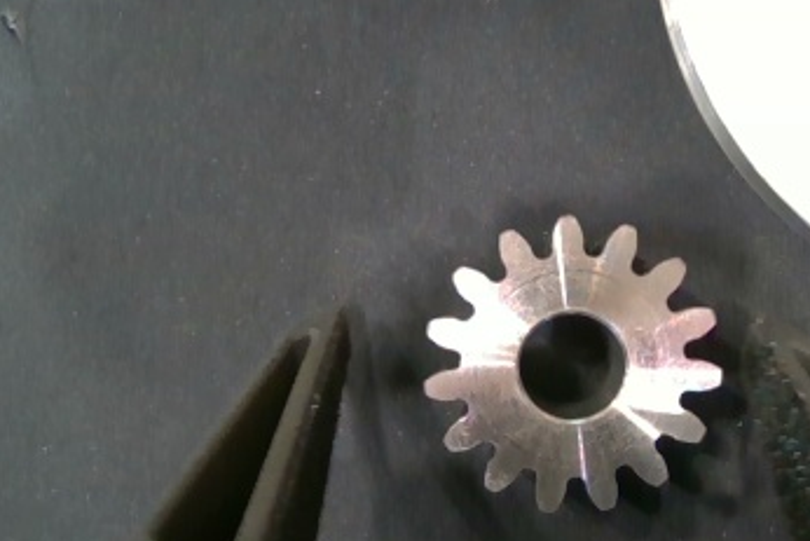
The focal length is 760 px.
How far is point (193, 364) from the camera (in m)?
0.133
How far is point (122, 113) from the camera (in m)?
0.129
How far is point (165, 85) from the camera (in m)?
0.129
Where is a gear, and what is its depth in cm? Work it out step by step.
Location: (572, 415)
Edges: (572, 218), (572, 476)
Span in pixels = 476 - 218 = 258 px
True span ≈ 4.0 cm
Depth = focal length * true span / span in pixels = 760 * 4.0 / 258 = 11.8 cm
